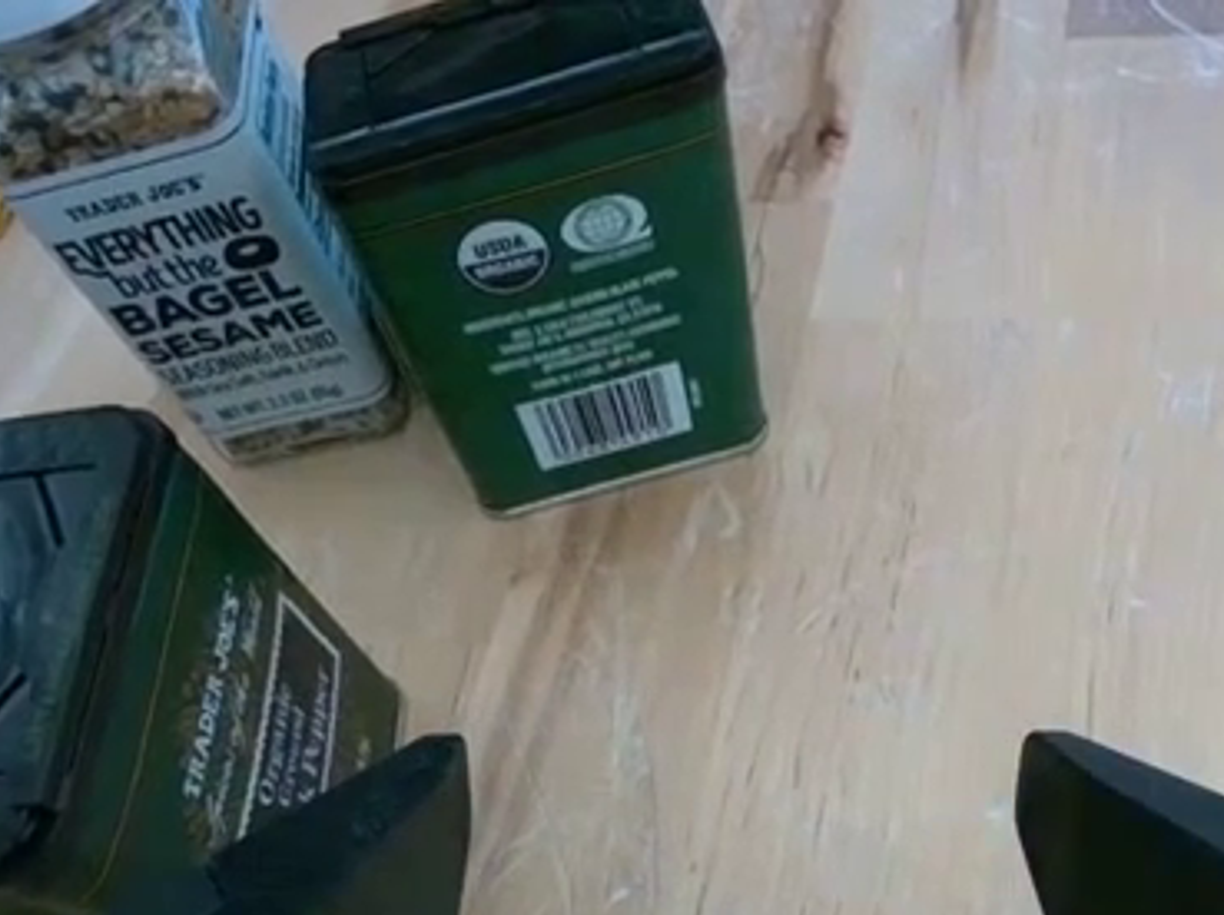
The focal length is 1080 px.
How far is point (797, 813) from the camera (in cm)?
17.2
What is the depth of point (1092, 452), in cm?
19.3
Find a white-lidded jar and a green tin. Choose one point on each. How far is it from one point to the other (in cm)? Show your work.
White-lidded jar: pixel (164, 200), depth ≈ 16.9 cm
Green tin: pixel (532, 246), depth ≈ 15.7 cm
Gap across the image ≈ 6.1 cm
Depth gap = 16.9 - 15.7 = 1.2 cm
Straight-line distance = √(gap across the image² + depth gap²) = √(6.1² + 1.2²) = 6.2 cm
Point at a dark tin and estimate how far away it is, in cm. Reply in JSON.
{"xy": [54, 694], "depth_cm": 10.8}
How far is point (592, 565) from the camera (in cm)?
20.1
